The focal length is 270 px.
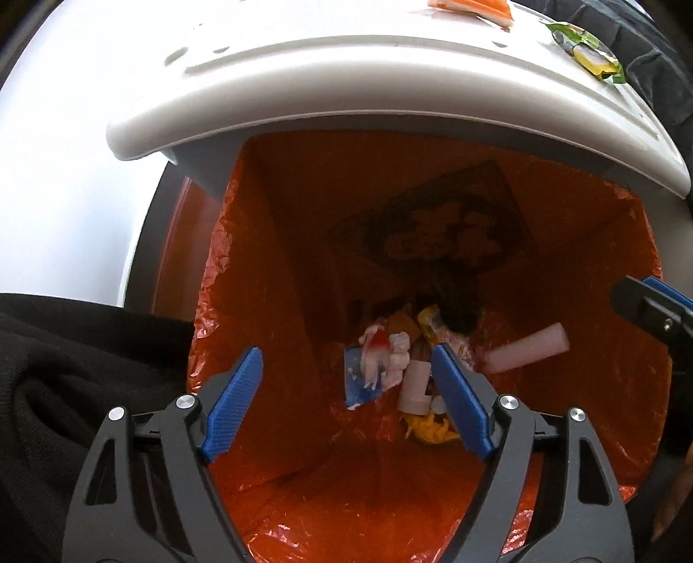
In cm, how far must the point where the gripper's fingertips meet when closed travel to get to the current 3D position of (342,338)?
25.3

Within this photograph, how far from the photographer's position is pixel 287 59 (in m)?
0.102

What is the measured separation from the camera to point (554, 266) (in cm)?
25.9

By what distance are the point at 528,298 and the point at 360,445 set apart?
0.322 meters

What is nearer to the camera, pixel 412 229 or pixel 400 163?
pixel 400 163

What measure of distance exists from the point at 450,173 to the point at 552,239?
0.510 ft

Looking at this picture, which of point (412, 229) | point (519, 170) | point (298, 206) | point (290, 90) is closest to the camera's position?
point (290, 90)

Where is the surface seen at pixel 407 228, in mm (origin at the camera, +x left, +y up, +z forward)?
(-53, 49, 236)

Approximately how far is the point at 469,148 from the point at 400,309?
0.272 metres

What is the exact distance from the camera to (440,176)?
17.4cm

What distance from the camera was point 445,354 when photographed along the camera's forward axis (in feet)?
0.345

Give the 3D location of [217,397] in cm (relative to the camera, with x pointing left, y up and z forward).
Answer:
(4.4, -3.9, 7.6)

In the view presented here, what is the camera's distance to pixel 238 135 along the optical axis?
0.489 ft

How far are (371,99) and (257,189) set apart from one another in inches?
3.70

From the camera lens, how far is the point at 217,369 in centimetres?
12.1

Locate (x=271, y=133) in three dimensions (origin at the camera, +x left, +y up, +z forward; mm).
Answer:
(49, 95, 146)

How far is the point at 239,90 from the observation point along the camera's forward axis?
102 mm

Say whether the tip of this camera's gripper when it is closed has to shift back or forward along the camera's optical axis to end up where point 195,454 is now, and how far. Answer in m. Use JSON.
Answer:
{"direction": "back", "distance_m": 0.081}

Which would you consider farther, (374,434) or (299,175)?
(374,434)

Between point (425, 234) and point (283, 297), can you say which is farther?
point (425, 234)

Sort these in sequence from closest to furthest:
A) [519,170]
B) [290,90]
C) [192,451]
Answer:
[192,451], [290,90], [519,170]

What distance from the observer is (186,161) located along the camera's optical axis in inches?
6.82

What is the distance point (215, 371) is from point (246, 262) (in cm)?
6.7

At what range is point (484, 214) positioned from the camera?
0.206 metres

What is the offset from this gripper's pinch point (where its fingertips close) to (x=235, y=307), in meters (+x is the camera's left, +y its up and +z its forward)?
(0.064, 0.020, 0.010)

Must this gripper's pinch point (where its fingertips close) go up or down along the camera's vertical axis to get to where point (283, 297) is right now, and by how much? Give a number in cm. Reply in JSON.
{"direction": "up", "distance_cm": 2.3}

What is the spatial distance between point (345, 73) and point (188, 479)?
16.0cm
